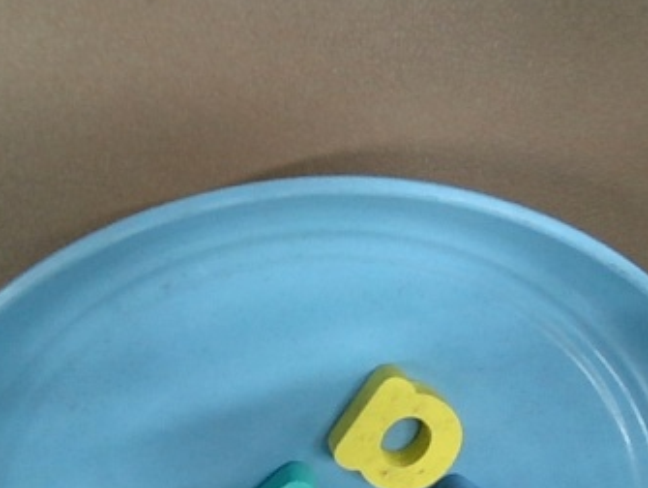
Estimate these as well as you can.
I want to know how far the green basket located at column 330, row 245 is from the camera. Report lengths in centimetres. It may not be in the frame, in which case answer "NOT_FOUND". NOT_FOUND
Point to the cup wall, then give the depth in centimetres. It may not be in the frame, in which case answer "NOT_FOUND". NOT_FOUND
